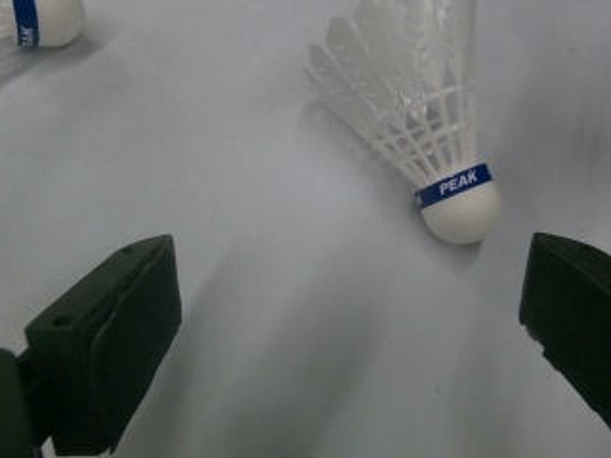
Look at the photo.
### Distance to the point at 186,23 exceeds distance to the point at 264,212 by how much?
about 32 millimetres

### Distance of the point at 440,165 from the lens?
about 134 millimetres

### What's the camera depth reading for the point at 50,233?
about 122 millimetres

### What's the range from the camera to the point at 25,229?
about 121 millimetres

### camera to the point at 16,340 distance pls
about 108 millimetres

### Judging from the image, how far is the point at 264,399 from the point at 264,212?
about 59 millimetres

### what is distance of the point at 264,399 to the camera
about 114 millimetres

